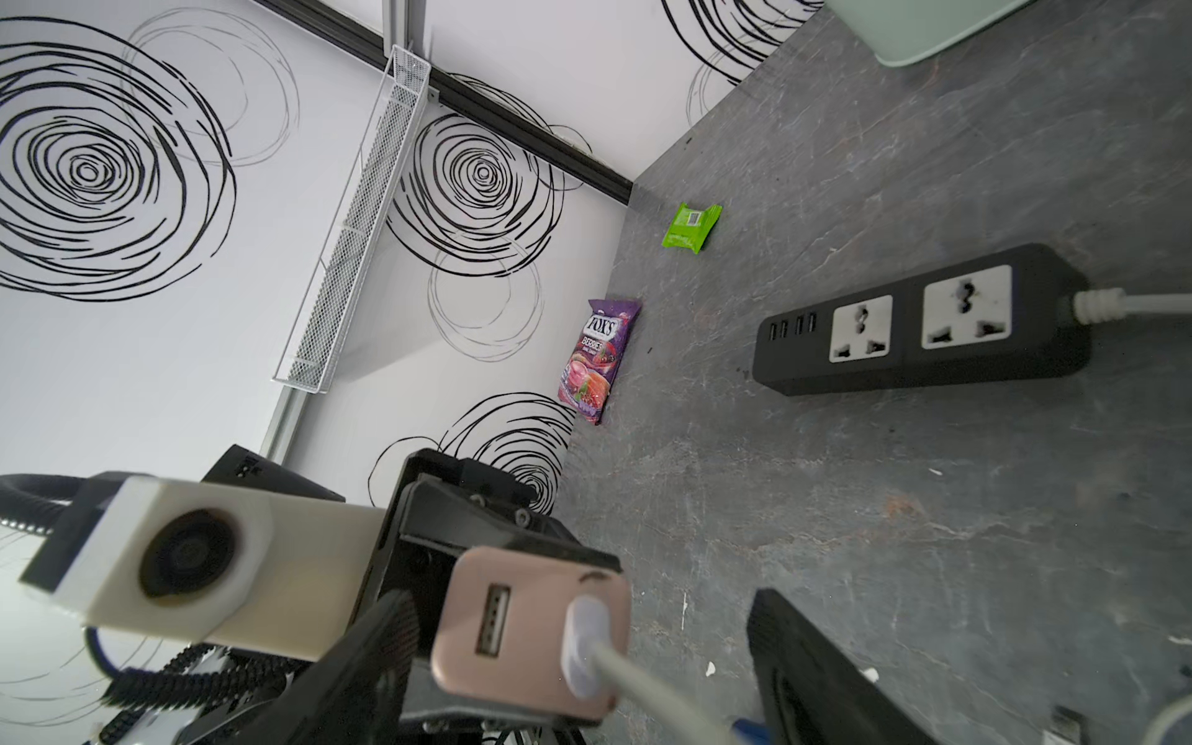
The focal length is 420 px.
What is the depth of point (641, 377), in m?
0.514
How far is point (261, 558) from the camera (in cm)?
12.3
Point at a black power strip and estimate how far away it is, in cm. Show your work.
Position in the image: (975, 321)
Edge pixels: (917, 275), (924, 384)
Apparent size = √((924 − 917)² + (384 − 275)²) = 109 px
Real size ≈ 5.4 cm
Depth = focal length × real size / apparent size = 420 × 5.4 / 109 = 20.8 cm
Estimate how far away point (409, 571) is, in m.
0.150
